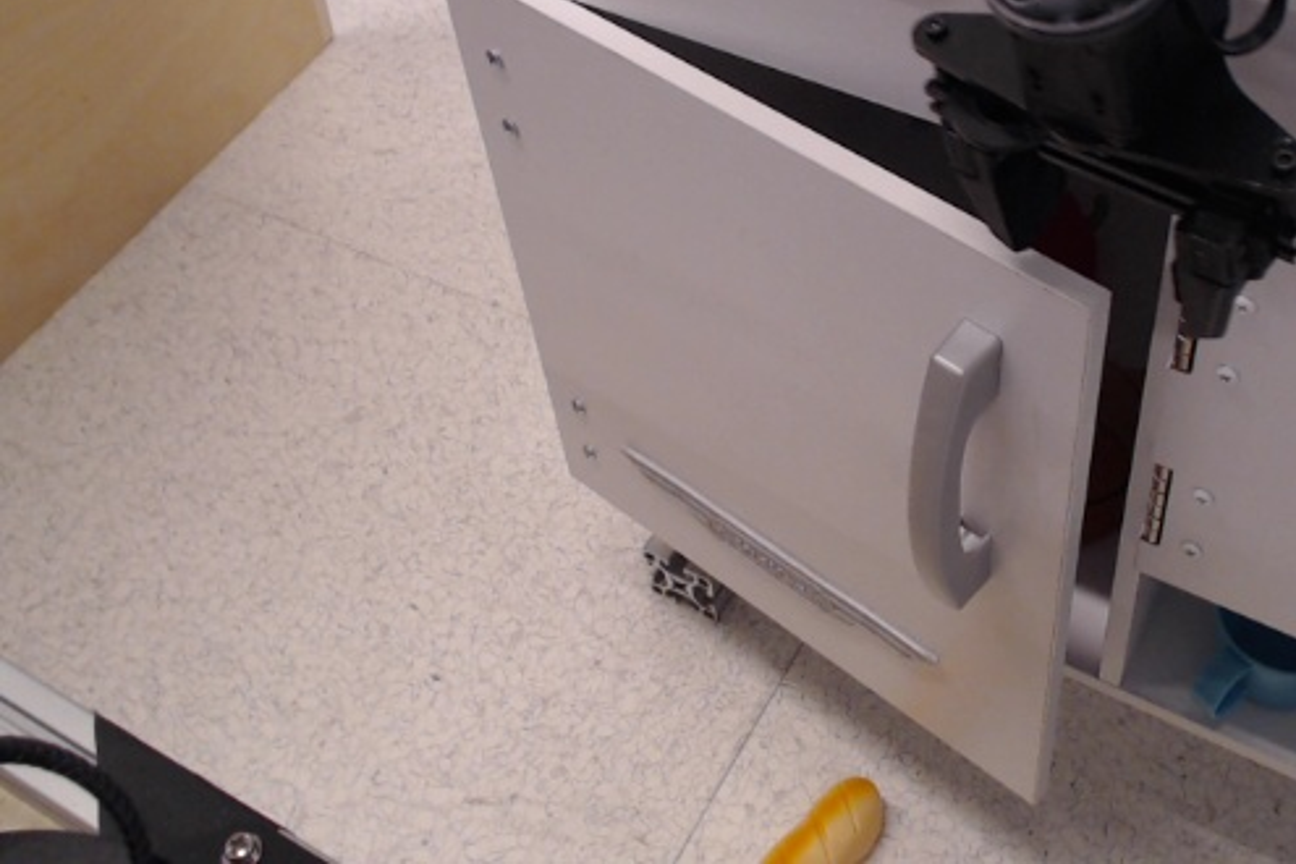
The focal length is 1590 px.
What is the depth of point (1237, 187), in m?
0.342
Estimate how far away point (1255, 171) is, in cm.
34.0
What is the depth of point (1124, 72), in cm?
33.2
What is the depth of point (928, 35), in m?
0.384
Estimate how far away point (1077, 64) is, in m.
0.336
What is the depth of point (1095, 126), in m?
0.351
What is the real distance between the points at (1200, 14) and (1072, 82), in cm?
3.5
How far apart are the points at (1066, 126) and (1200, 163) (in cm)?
3.2
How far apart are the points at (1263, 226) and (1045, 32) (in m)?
0.074
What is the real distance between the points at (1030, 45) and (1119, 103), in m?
0.023
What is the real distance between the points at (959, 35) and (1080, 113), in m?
0.044
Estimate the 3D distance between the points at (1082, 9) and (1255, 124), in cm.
5.6
